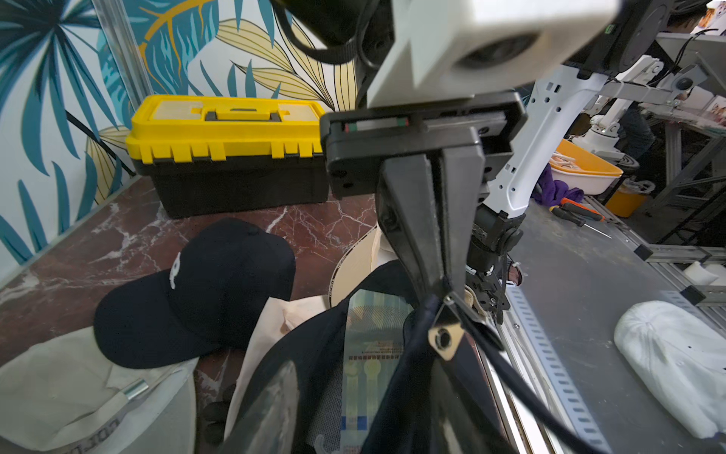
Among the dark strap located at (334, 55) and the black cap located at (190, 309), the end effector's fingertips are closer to the dark strap.
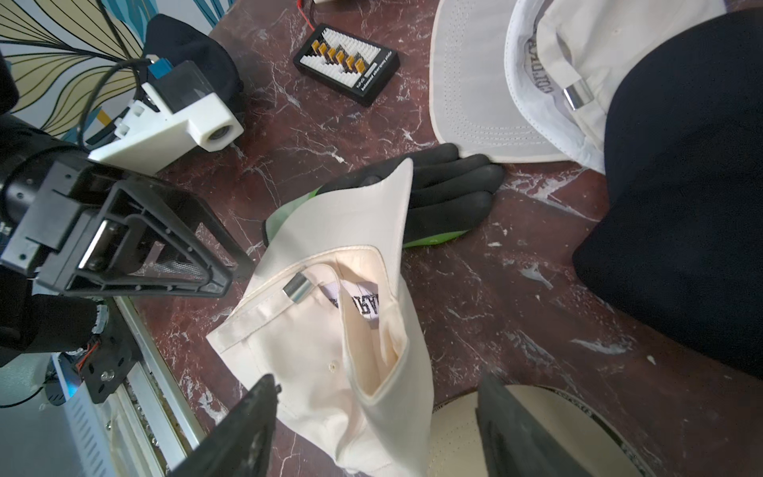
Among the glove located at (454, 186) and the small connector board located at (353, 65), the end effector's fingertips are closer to the glove.
